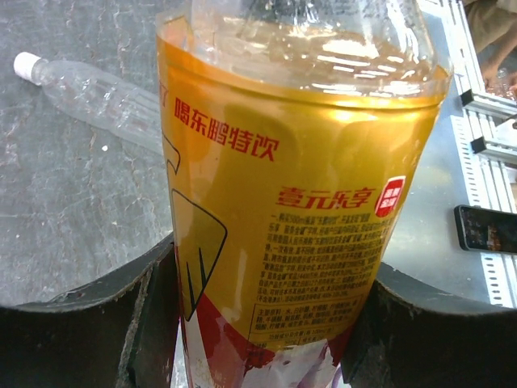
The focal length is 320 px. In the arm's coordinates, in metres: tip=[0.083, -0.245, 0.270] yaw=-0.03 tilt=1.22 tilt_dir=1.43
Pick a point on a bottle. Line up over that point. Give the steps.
Bottle: at (90, 94)
Where the gripper would land: (259, 236)
Offset right in the picture: about -0.147 m
Offset up in the picture: about 0.209 m
Picture right, in the arm's axes = (cos(yaw), sin(yaw)) = (cos(-0.03), sin(-0.03)) = (1.000, -0.030)
Picture up, in the arm's axes = (-sin(yaw), cos(yaw)) = (0.030, 1.000)
Move = offset right * picture right + offset up * picture up = -0.147 * (1.000, -0.030) + 0.209 * (0.030, 1.000) = (-0.141, 0.213) m
Target = tip + move = (0.083, -0.245) + (-0.141, 0.213) = (-0.058, -0.032) m
Length of the move = sqrt((-0.141)^2 + 0.213^2) = 0.255 m
Already lined up (within 0.02 m)? 0.255 >= 0.02, so no
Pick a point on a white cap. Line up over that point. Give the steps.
White cap: at (26, 61)
Where the gripper would land: (259, 236)
Offset right in the picture: about -0.219 m
Offset up in the picture: about 0.237 m
Picture right, in the arm's axes = (cos(yaw), sin(yaw)) = (cos(-0.03), sin(-0.03)) = (1.000, -0.030)
Picture up, in the arm's axes = (-sin(yaw), cos(yaw)) = (0.030, 1.000)
Move = offset right * picture right + offset up * picture up = -0.219 * (1.000, -0.030) + 0.237 * (0.030, 1.000) = (-0.212, 0.244) m
Target = tip + move = (0.083, -0.245) + (-0.212, 0.244) = (-0.129, -0.001) m
Length of the move = sqrt((-0.212)^2 + 0.244^2) = 0.323 m
Already lined up (within 0.02 m)? 0.323 >= 0.02, so no
